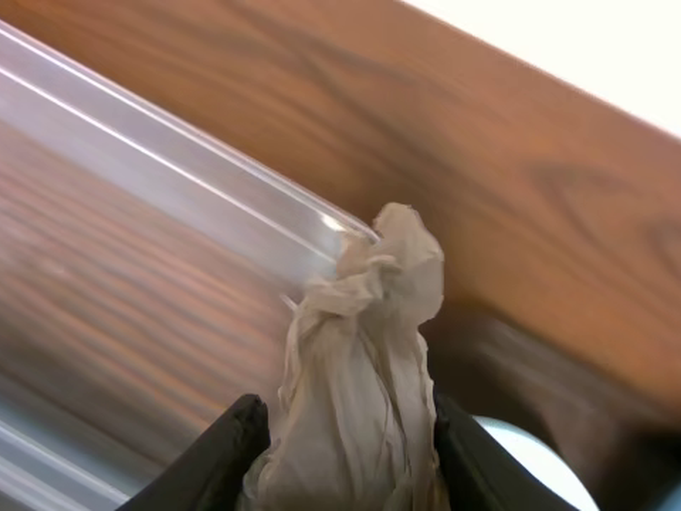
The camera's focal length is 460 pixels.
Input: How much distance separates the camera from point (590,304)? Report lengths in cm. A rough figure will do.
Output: It's about 29 cm away.
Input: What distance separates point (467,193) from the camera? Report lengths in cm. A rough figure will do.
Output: Its depth is about 31 cm.
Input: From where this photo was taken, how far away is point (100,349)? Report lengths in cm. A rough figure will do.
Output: The depth is 24 cm.
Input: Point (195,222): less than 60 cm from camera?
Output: yes
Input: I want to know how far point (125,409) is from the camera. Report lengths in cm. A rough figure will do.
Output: The camera is 23 cm from point (125,409).
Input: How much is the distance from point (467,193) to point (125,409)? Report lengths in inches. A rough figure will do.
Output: Approximately 9 in.
